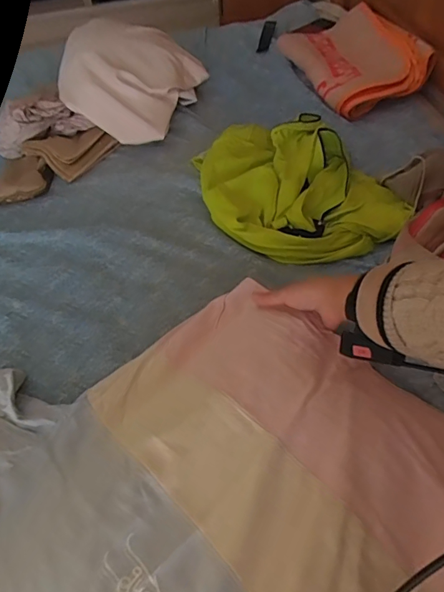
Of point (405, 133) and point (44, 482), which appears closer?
point (44, 482)

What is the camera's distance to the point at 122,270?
2.487 ft

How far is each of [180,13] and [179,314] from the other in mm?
1824

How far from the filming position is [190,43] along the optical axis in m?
1.356

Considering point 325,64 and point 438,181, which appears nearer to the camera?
point 438,181

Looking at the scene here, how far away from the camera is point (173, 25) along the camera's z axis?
6.725 feet

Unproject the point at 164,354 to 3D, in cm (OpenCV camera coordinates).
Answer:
(-8.0, 8.2, 62.4)

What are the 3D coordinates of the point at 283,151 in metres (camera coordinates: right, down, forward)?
(0.119, -0.279, 0.855)

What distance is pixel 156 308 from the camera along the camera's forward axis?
70.8 centimetres

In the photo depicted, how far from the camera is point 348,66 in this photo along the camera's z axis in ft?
3.291

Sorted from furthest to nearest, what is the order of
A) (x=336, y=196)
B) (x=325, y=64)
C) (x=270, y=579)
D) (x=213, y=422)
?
(x=325, y=64) → (x=336, y=196) → (x=213, y=422) → (x=270, y=579)

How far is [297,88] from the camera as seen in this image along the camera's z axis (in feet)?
3.519

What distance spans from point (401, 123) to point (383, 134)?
5.0 cm

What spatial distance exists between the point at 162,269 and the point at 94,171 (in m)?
0.332

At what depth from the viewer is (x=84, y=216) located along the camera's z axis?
84.4cm

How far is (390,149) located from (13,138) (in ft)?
2.558

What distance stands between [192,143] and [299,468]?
0.739 metres

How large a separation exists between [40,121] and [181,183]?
0.341 meters

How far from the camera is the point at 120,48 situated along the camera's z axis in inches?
37.46

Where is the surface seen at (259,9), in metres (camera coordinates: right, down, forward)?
(0.167, -1.271, 1.963)

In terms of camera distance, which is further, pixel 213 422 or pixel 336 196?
pixel 336 196

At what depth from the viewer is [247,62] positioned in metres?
1.171

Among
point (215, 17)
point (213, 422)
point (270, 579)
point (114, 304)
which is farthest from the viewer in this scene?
point (215, 17)
